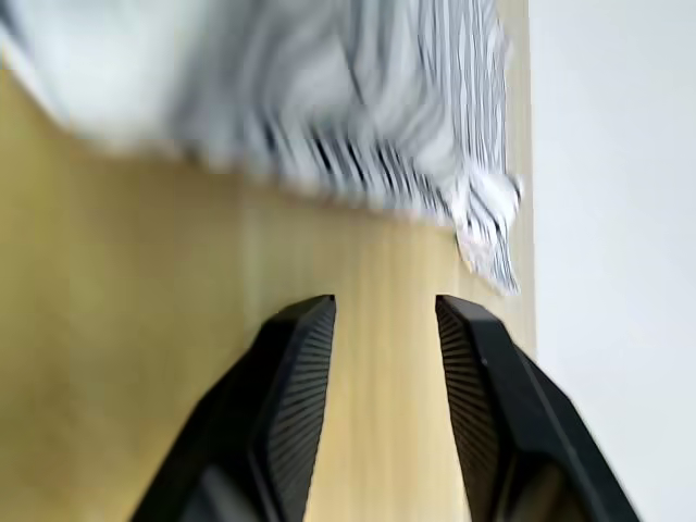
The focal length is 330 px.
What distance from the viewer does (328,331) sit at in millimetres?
86

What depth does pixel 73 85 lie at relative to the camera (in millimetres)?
87

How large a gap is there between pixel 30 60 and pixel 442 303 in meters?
0.120

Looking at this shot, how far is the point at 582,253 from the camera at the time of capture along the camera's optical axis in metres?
0.588

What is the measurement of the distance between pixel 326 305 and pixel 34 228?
0.243 ft

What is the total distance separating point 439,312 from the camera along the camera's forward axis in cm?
8.8

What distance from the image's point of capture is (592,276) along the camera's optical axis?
58.9 cm

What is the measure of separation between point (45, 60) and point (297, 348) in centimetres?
9.7

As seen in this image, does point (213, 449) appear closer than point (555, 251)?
Yes

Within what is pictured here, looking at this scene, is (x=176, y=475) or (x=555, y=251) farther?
(x=555, y=251)

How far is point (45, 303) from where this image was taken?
0.080 m

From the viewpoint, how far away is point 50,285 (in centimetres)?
8.1

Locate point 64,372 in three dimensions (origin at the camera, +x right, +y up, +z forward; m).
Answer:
(-0.073, -0.024, 0.083)

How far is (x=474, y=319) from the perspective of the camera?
0.074m

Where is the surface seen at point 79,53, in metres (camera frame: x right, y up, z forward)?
(-0.073, 0.060, 0.087)

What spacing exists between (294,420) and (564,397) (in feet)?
0.169

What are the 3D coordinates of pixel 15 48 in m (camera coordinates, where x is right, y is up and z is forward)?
(-0.081, 0.055, 0.076)

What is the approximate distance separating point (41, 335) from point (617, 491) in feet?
0.392

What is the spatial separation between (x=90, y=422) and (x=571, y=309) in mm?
701

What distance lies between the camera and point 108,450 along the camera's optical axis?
9.0 centimetres
